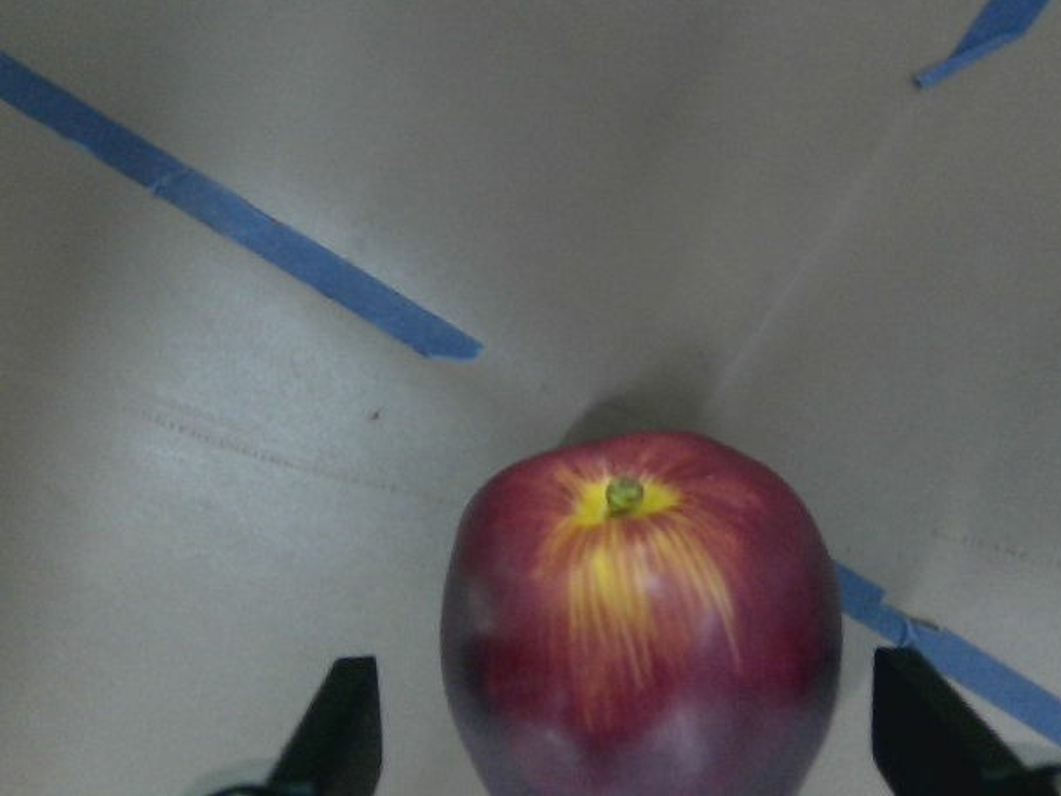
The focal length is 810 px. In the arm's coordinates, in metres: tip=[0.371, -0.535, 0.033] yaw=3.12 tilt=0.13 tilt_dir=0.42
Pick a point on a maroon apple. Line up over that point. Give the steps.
Maroon apple: pixel (640, 612)
Going straight down, the gripper lands at: (620, 669)
Offset right in the image ≈ 0.004 m
Offset up in the image ≈ 0.028 m
Image right, in the arm's axes = (cos(yaw), sin(yaw)) = (cos(3.12), sin(3.12)) = (-1.000, 0.022)
Image up, in the arm's axes = (-sin(yaw), cos(yaw)) = (-0.022, -1.000)
Move = offset right × image right + offset up × image up = 0.004 × (-1.000, 0.022) + 0.028 × (-0.022, -1.000) = (-0.005, -0.028) m
Target = tip + move = (0.371, -0.535) + (-0.005, -0.028) = (0.366, -0.563) m
Length of the move = √((-0.005)² + (-0.028)²) = 0.028 m
Lined up before moving (within 0.02 m)? 0.028 ≥ 0.02, so no
